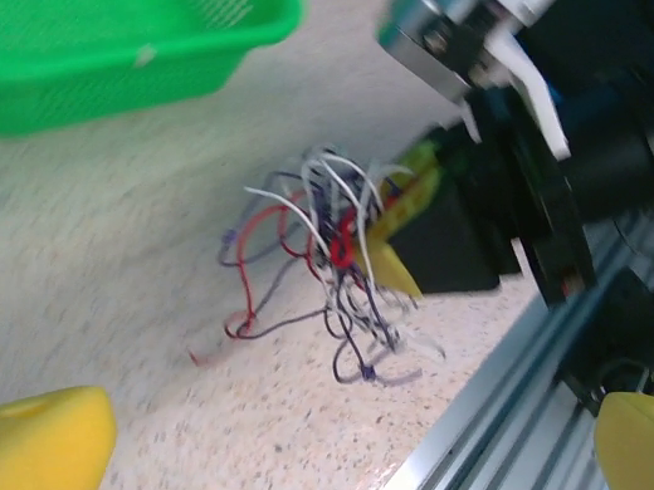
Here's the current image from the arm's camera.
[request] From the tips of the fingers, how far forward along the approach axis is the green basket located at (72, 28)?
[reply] The green basket located at (72, 28) is 32.6 cm ahead.
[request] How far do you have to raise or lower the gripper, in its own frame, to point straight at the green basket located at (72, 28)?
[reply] The up/down offset of the green basket located at (72, 28) from the tool axis, in the end effector's frame, is 4.6 cm up.
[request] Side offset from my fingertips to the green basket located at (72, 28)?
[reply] Around 21.5 cm to the left.
